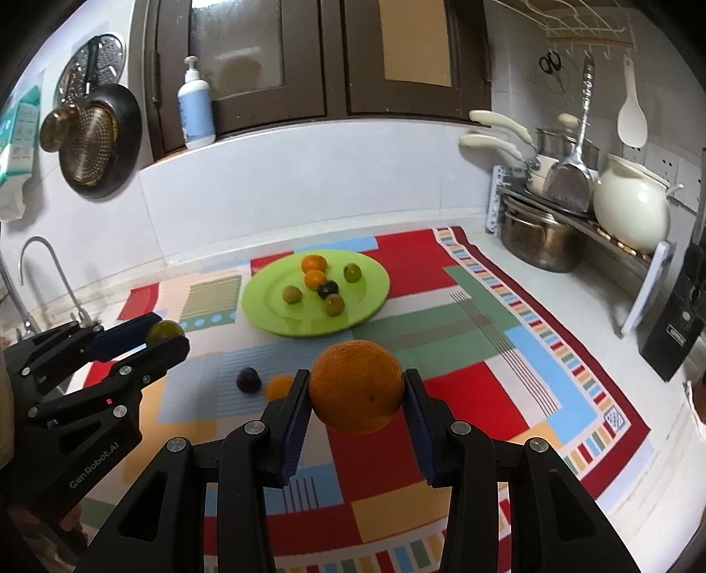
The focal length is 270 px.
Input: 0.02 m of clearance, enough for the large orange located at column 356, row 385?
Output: No.
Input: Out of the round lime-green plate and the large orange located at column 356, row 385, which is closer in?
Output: The large orange, by the look of it.
